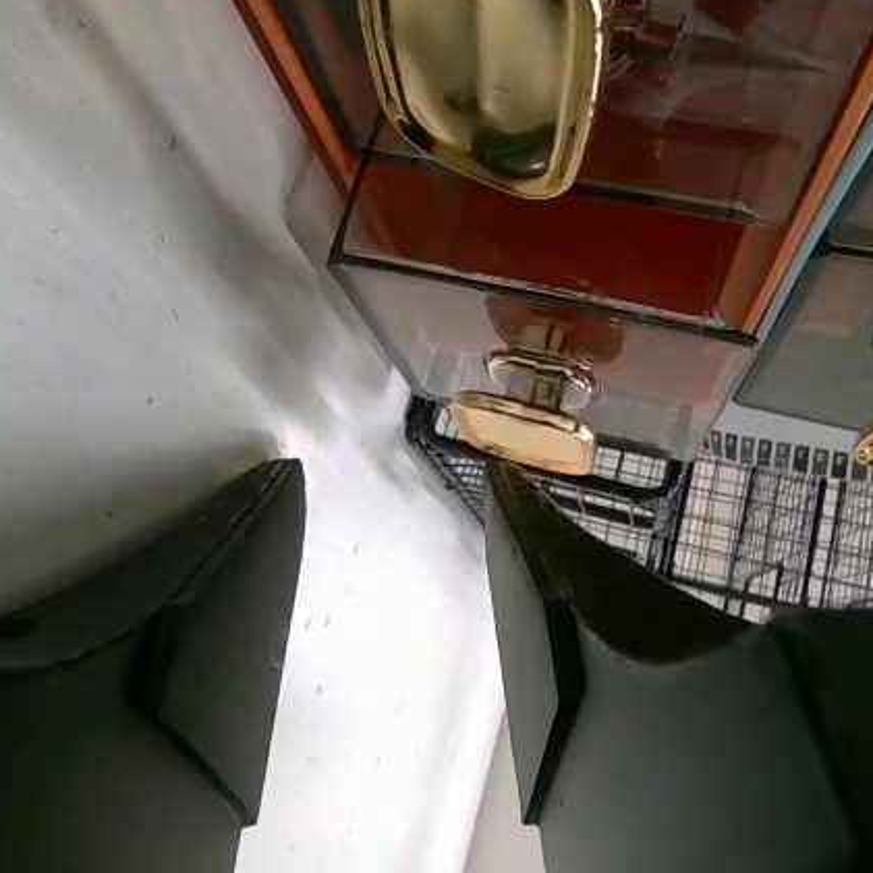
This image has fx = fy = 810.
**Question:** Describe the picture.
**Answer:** Two dark gripper fingers point towards clear-fronted drawers with gold knobs, beside a pale surface and a black wire mesh structure.

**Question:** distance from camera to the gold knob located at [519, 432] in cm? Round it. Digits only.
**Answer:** 15

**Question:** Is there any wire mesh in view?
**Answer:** Yes, on the right.

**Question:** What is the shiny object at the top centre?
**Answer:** Knob

